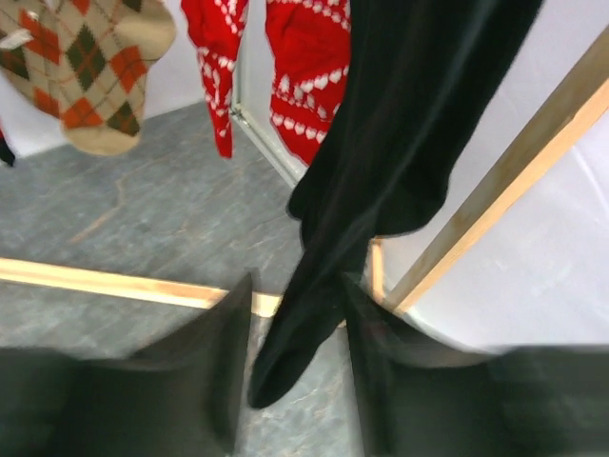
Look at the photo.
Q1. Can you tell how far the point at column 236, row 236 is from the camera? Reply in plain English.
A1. The point at column 236, row 236 is at a depth of 49.5 centimetres.

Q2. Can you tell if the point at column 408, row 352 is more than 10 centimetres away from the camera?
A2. No.

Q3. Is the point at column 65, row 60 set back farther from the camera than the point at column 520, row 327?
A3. No.

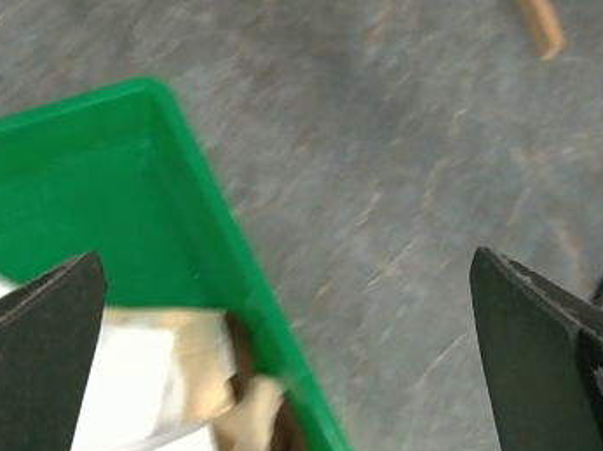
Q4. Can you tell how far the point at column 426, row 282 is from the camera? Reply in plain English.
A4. The point at column 426, row 282 is at a depth of 51.5 centimetres.

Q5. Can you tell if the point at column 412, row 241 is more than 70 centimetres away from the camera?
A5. No.

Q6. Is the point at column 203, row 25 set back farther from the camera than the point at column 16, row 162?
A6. Yes.

